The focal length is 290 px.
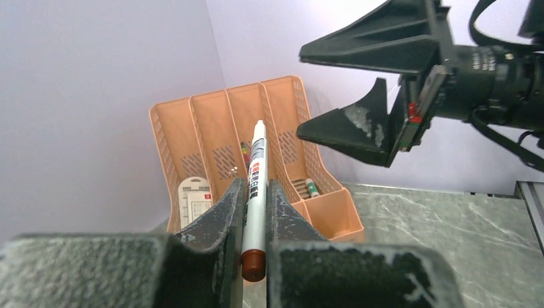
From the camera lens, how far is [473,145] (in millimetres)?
596

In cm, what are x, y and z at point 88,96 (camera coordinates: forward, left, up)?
(56.0, 35.8, 11.3)

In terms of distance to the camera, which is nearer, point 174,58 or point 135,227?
point 135,227

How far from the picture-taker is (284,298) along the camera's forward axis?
31 millimetres

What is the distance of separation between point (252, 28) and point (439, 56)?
641 mm

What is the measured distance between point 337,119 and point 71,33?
21.26 inches

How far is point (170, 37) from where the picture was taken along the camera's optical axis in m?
0.703

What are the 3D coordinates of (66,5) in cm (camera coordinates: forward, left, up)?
(51.6, 37.1, 26.8)

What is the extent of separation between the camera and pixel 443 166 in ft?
2.105

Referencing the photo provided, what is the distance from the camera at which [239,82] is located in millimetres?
834

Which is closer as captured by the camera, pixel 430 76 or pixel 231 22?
pixel 430 76

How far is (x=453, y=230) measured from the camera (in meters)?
0.499

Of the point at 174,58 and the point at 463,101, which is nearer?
the point at 463,101

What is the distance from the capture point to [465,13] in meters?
0.511

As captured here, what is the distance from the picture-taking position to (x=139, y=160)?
665 millimetres

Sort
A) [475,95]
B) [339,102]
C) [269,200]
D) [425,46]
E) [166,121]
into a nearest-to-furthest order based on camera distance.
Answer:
[269,200] → [425,46] → [475,95] → [166,121] → [339,102]

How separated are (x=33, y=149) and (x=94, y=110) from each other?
12.6 cm

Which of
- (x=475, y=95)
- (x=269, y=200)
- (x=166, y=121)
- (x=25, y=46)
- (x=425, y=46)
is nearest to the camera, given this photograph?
(x=269, y=200)

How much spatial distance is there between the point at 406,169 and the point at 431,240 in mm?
233

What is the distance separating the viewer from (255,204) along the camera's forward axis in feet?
0.368

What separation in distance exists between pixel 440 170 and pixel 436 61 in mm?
548

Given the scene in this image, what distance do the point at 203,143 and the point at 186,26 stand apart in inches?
12.12

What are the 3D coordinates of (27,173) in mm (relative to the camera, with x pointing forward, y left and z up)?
(488, 416, -33)
